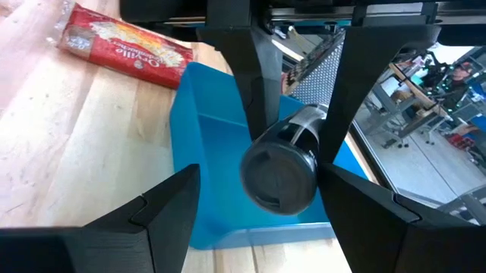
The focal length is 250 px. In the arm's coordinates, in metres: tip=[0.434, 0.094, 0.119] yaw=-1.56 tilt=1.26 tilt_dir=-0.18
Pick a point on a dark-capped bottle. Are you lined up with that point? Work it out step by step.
Dark-capped bottle: at (280, 174)
Going straight down, the gripper lands at: (266, 177)
Offset right in the image: about 0.001 m
Offset up in the image: about -0.003 m
Image right, in the arm's axes = (cos(yaw), sin(yaw)) = (cos(-1.56), sin(-1.56)) = (0.011, -1.000)
Image up, in the arm's axes = (-sin(yaw), cos(yaw)) = (1.000, 0.011)
Move = offset right * image right + offset up * image up = 0.001 * (0.011, -1.000) + (-0.003) * (1.000, 0.011) = (-0.003, -0.001) m
Goal = tip + move = (0.434, 0.094) + (-0.003, -0.001) = (0.431, 0.093) m
Distance to move = sqrt((-0.003)^2 + (-0.001)^2) = 0.003 m
Lined up (within 0.02 m)? 0.003 < 0.02, so yes
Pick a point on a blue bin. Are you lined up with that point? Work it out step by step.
Blue bin: at (199, 136)
Going straight down, the gripper lands at: (266, 177)
Offset right in the image: about -0.017 m
Offset up in the image: about 0.076 m
Image right, in the arm's axes = (cos(yaw), sin(yaw)) = (cos(-1.56), sin(-1.56)) = (0.011, -1.000)
Image up, in the arm's axes = (-sin(yaw), cos(yaw)) = (1.000, 0.011)
Move = offset right * image right + offset up * image up = -0.017 * (0.011, -1.000) + 0.076 * (1.000, 0.011) = (0.076, 0.018) m
Goal = tip + move = (0.434, 0.094) + (0.076, 0.018) = (0.510, 0.112) m
Distance to move = sqrt(0.076^2 + 0.018^2) = 0.078 m
Lined up (within 0.02 m)? 0.078 >= 0.02, so no
